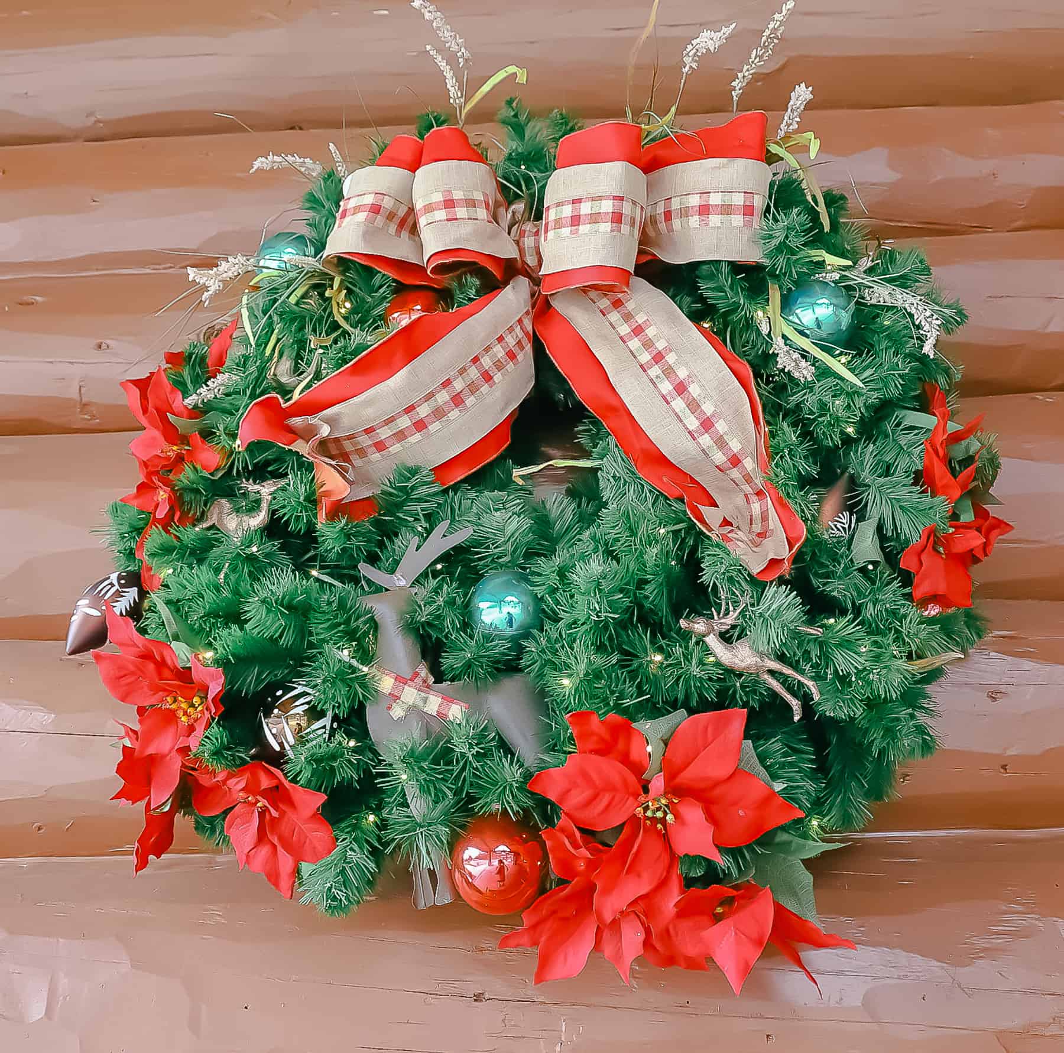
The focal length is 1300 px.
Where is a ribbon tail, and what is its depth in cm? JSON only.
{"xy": [675, 413], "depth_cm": 110.4}
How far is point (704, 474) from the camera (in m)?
1.10
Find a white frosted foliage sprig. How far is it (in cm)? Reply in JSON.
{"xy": [910, 308], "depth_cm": 110.6}
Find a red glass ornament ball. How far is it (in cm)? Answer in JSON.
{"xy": [498, 865], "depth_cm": 107.8}
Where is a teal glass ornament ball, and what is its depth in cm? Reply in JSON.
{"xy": [818, 309], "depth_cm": 112.0}
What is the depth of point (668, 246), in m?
1.15
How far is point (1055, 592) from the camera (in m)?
1.48
